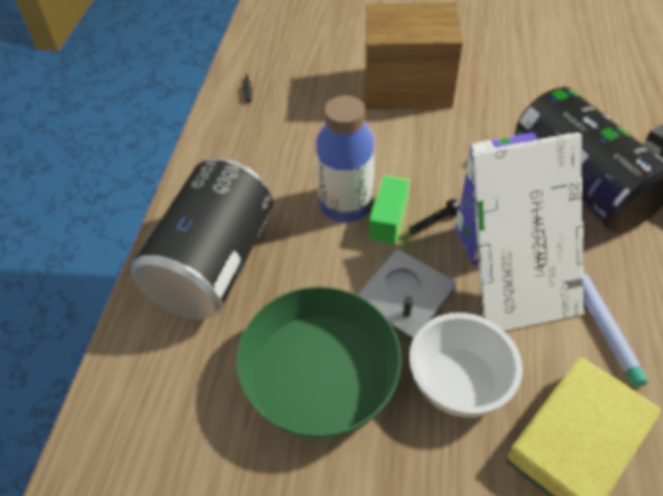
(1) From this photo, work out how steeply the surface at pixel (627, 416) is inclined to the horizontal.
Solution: ~0°
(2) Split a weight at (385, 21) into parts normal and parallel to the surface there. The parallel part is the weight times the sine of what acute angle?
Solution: ~0°
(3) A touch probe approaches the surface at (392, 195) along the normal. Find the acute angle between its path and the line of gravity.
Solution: ~1°
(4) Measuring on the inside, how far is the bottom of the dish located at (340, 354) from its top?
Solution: ~28 mm
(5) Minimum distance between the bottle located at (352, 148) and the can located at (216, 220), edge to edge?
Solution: ~43 mm
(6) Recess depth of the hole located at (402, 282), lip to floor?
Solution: ~6 mm
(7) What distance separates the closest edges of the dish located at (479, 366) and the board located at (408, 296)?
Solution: ~7 mm
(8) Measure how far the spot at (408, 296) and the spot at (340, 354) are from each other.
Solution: ~65 mm
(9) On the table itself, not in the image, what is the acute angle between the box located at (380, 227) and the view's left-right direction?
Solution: ~74°
